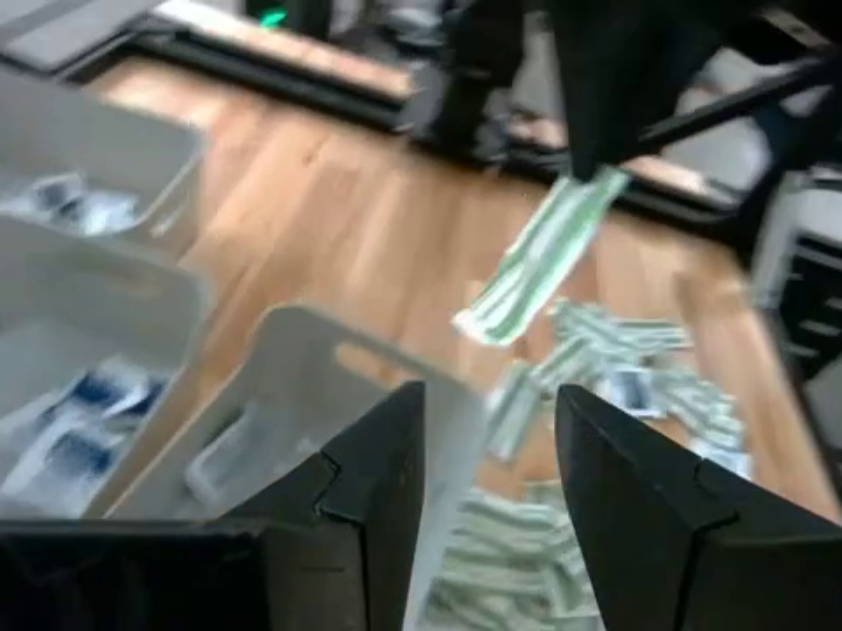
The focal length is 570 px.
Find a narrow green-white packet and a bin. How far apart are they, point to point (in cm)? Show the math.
Narrow green-white packet: pixel (541, 256), depth: about 17.0 cm
Bin: pixel (307, 395), depth: about 36.4 cm
Gap across the image: about 13.5 cm
Depth gap = 36.4 - 17.0 = 19.4 cm
Straight-line distance = sqrt(gap across the image^2 + depth gap^2) = sqrt(13.5^2 + 19.4^2) = 23.6 cm
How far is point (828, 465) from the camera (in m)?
0.460
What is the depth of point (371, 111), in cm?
65.7
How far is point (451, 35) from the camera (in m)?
0.557
